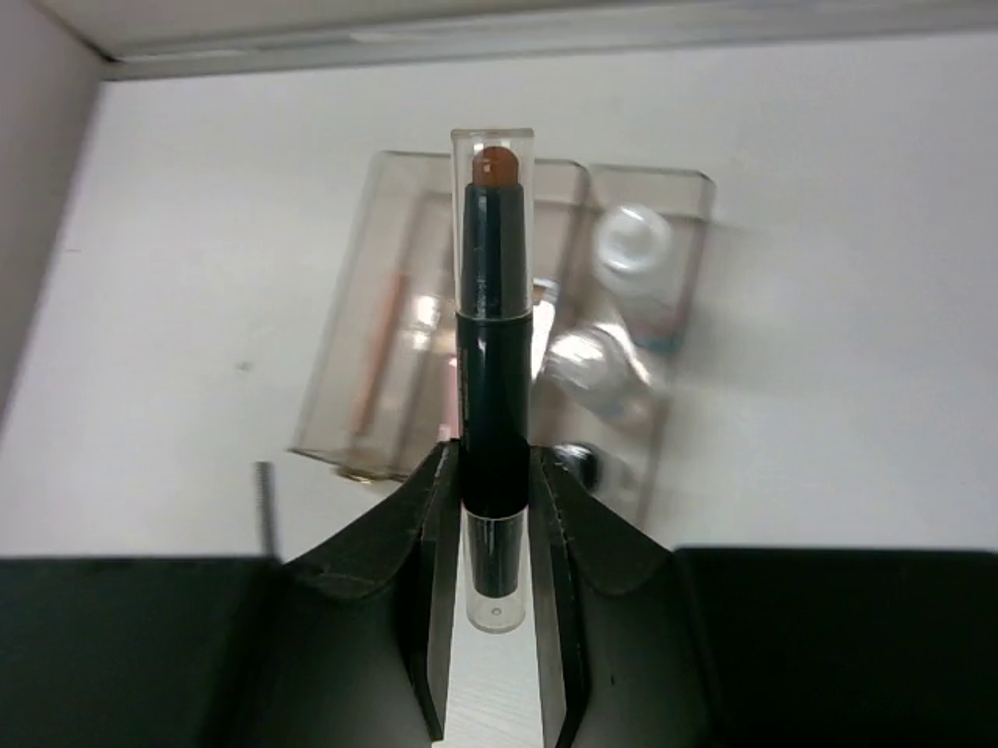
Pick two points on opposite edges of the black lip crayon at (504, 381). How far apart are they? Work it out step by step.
True size ≈ 1.5 cm
Edges: (459, 381), (530, 381)
Size in pixels = 530 − 459 = 71 px
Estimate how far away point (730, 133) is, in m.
0.42
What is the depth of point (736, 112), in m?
0.43
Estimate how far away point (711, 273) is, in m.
0.41
